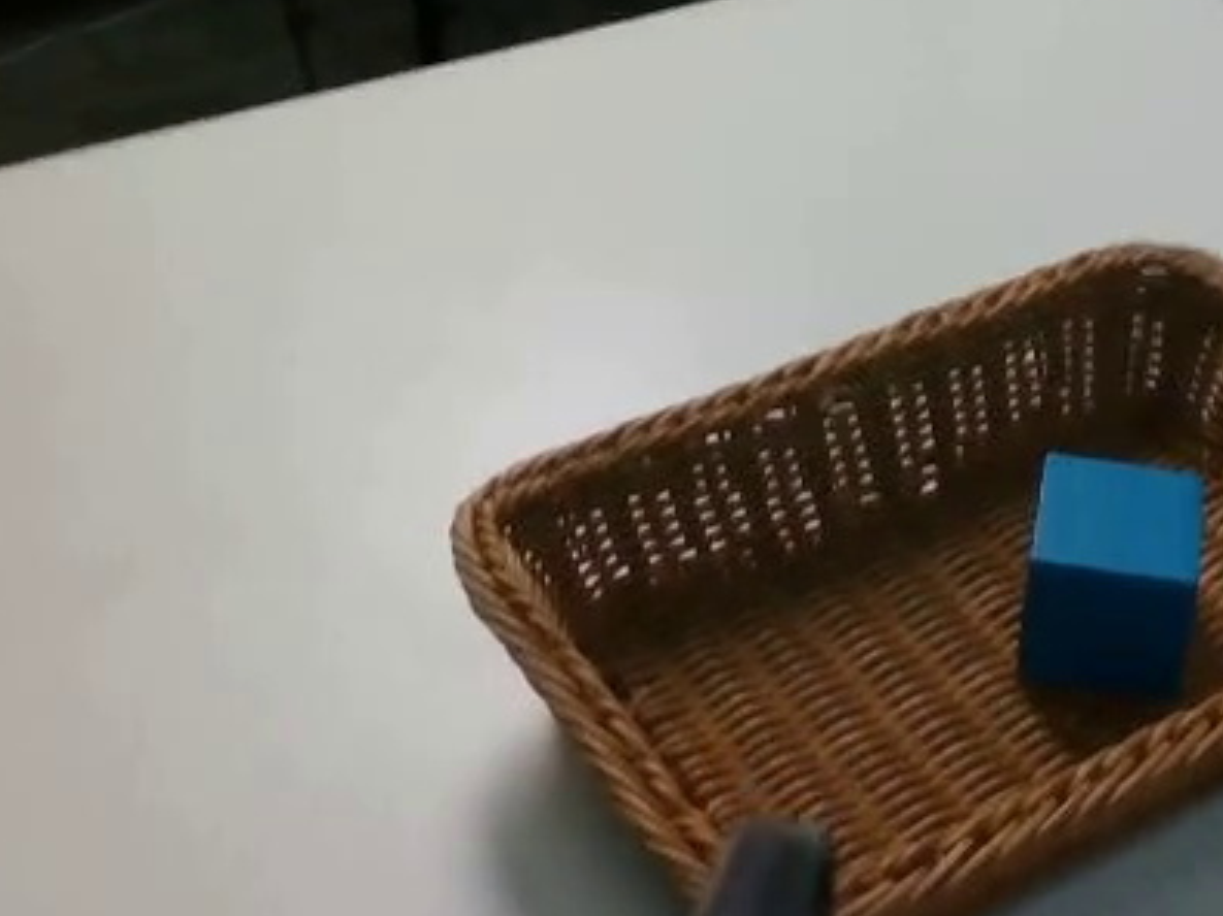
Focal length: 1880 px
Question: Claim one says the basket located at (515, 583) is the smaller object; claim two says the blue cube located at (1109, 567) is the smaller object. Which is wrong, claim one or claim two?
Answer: claim one

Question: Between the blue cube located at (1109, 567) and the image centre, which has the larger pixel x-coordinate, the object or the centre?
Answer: the object

